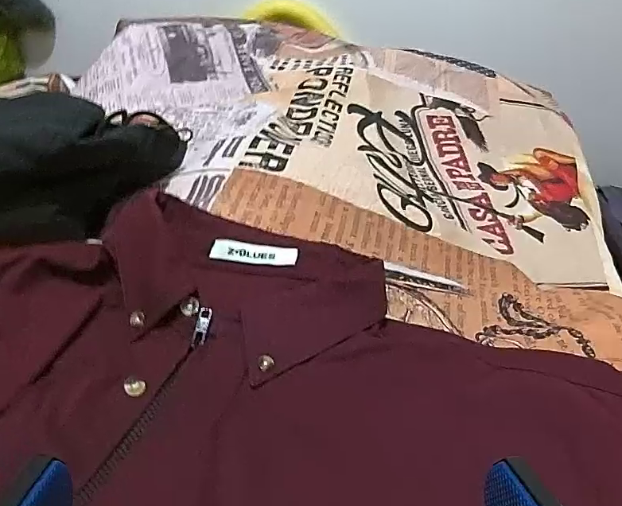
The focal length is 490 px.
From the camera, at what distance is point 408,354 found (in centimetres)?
30.9

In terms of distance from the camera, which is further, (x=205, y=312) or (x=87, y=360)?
(x=205, y=312)

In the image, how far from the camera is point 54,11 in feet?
4.838

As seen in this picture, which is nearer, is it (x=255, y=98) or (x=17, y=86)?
(x=255, y=98)

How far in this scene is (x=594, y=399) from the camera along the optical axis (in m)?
0.251

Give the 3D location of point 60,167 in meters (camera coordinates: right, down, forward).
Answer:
(-0.199, -0.075, 0.358)

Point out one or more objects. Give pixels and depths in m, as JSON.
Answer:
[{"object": "newspaper-print bedspread", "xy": [410, 157], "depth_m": 0.608}, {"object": "folded black garment", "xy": [28, 180], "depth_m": 0.356}, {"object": "shirt", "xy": [328, 437], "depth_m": 0.246}]

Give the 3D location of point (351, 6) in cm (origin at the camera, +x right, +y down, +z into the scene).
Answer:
(13.3, -75.0, 135.6)

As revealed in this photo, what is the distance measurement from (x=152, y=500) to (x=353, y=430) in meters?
0.112

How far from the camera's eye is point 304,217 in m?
0.411

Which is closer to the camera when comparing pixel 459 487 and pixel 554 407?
pixel 459 487

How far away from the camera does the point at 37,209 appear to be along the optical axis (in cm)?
36.8

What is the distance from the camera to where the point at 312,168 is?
18.09 inches

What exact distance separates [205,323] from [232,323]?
18 mm

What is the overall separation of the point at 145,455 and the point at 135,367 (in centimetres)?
6.7

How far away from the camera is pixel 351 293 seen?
0.339 m

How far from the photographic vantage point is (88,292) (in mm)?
310

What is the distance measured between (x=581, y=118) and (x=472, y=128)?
1027 millimetres
